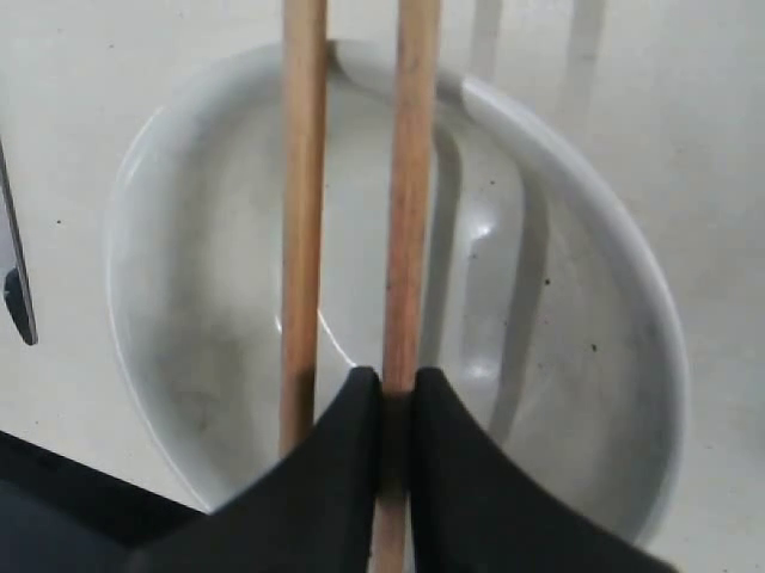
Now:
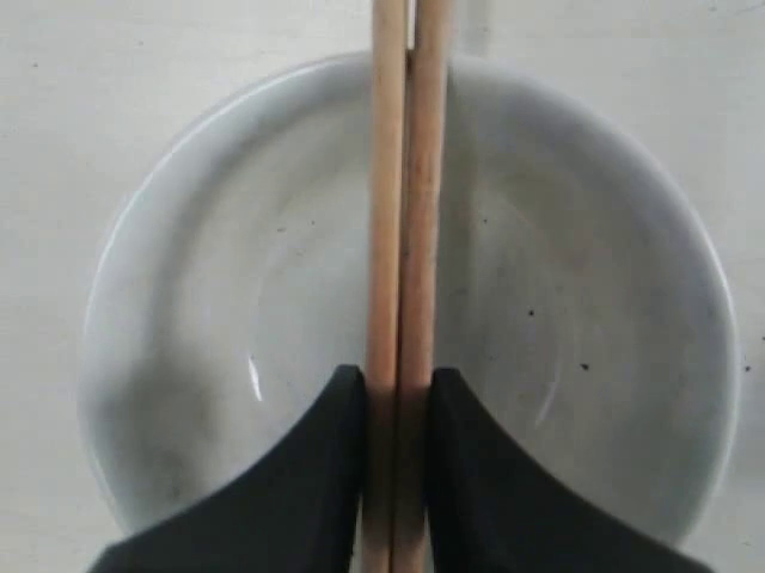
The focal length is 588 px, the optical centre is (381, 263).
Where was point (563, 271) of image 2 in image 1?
[570, 242]
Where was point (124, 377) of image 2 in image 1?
[151, 333]
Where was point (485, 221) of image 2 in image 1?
[493, 182]
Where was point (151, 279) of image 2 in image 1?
[160, 255]
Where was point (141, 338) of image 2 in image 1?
[162, 301]
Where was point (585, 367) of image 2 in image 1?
[593, 347]
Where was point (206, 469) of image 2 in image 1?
[236, 403]
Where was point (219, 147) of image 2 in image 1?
[179, 145]
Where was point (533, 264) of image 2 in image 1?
[545, 231]
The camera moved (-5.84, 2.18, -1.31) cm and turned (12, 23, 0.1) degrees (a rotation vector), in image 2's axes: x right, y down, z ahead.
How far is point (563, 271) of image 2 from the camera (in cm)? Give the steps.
Match in image 1: (570, 242)
Lens distortion: small
Corrected for the turn = (570, 242) rotated by (-12, -23, -0.1) degrees = (328, 366)
Parallax in x = 328 - 563 = -235 px
Pixels from centre = 328 - 381 = -53 px
Depth = (focal length * move right - pixels from centre * move ahead) / parallax = (588 * (-5.84) - (-53) * (-1.31)) / (-235) = (-3433.92 - 69.43) / (-235) = -3503.35 / (-235) = 14.9 cm
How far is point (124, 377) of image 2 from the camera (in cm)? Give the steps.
Match in image 1: (151, 333)
Lens distortion: small
Corrected for the turn = (151, 333) rotated by (-12, -23, -0.1) degrees = (-223, 510)
Parallax in x = -223 - 124 = -347 px
Pixels from centre = -223 - 381 = -604 px
Depth = (focal length * move right - pixels from centre * move ahead) / parallax = (588 * (-5.84) - (-604) * (-1.31)) / (-347) = (-3433.92 - 791.24) / (-347) = -4225.16 / (-347) = 12.2 cm
